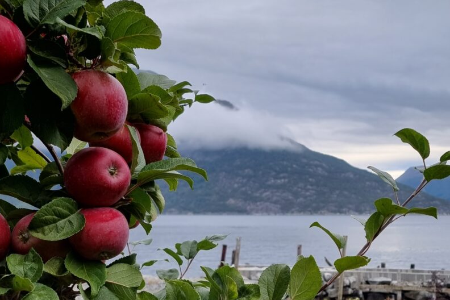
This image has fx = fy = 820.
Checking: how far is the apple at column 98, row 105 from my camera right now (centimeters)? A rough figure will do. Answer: 87
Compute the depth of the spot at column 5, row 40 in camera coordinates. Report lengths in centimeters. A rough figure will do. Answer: 85
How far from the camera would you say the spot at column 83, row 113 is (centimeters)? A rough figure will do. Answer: 88
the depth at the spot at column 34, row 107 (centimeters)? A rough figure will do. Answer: 88
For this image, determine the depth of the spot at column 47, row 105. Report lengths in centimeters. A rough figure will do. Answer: 88
